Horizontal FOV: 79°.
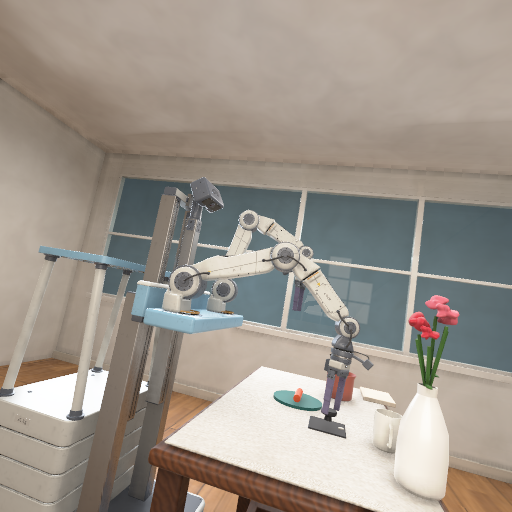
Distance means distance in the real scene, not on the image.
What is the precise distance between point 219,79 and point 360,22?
104.0 centimetres

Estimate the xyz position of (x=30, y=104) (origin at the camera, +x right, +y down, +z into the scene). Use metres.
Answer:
(-2.213, -1.487, 3.043)

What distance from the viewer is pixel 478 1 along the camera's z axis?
4.740ft

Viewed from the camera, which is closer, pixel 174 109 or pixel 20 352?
pixel 20 352

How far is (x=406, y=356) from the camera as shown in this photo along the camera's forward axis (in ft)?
9.213

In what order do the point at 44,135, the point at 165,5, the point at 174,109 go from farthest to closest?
the point at 44,135 → the point at 174,109 → the point at 165,5

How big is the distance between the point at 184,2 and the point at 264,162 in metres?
1.880

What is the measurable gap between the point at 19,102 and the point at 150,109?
4.219ft

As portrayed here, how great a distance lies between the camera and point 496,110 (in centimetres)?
210.7

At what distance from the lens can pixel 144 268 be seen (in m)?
1.254

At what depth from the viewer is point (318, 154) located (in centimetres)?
312.6

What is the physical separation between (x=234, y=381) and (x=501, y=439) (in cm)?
233.2

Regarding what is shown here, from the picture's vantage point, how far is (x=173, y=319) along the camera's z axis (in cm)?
92.7

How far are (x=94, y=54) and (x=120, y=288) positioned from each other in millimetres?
1843

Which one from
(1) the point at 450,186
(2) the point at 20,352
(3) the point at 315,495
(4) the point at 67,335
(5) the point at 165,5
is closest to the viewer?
(3) the point at 315,495

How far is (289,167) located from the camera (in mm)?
3413

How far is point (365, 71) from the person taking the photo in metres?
1.971

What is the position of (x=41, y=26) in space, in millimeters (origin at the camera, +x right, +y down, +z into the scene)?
(-1431, -1531, 2070)

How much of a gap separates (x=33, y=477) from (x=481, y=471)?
124.27 inches

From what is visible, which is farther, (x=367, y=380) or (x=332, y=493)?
(x=367, y=380)

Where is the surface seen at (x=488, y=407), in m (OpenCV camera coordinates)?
(1.961, 1.278, 2.616)

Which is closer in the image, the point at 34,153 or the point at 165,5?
the point at 165,5

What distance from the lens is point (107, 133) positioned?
348.5 centimetres
